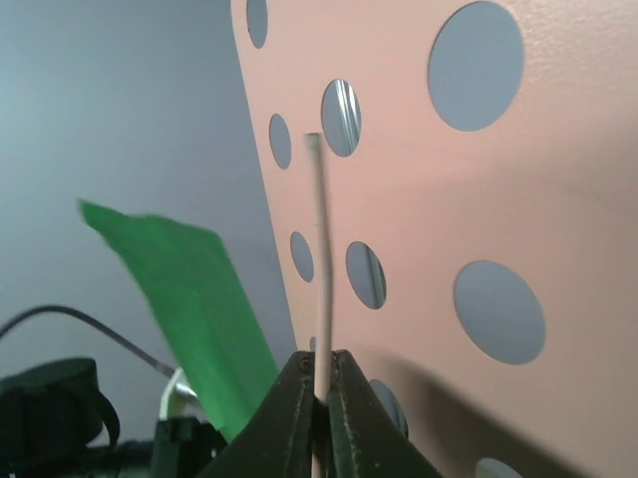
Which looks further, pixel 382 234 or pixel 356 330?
pixel 356 330

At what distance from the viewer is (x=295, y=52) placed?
0.114 m

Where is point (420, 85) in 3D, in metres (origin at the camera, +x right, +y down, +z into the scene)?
(0.019, -0.029, 0.074)

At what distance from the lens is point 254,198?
0.662m

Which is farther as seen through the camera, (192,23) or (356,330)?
(192,23)

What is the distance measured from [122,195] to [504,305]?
0.585 metres

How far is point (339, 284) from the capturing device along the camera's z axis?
0.126 m

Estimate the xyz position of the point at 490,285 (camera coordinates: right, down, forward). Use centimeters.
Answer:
(3.1, 0.9, 7.1)

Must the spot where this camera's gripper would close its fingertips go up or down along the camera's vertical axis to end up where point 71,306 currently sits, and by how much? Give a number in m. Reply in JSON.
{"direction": "down", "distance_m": 0.062}

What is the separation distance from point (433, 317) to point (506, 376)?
2.0cm

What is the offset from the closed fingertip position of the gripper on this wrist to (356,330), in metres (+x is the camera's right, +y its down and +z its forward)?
(0.011, -0.004, 0.027)

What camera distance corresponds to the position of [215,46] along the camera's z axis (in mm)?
611

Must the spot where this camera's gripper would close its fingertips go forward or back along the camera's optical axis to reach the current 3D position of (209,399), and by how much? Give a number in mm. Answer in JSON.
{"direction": "forward", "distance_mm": 41}

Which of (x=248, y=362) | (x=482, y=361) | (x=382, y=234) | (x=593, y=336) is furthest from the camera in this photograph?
(x=248, y=362)

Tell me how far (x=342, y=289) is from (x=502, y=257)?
0.064 meters

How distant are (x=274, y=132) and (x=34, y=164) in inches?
19.93

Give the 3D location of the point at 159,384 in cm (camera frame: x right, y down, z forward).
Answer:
(-24.7, 22.9, 60.0)

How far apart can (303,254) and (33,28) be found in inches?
22.27

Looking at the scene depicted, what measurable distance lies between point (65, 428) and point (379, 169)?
12.90 inches

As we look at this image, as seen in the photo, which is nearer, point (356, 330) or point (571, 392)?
point (571, 392)

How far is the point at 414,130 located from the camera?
0.258ft

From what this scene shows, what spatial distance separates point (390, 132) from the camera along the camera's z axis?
0.279 ft

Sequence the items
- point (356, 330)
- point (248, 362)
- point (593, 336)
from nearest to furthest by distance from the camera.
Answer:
1. point (593, 336)
2. point (356, 330)
3. point (248, 362)

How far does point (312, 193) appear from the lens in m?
0.125

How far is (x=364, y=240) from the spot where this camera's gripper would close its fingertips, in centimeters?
3.6

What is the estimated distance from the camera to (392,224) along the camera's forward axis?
9.2 centimetres

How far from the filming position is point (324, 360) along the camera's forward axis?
0.273ft
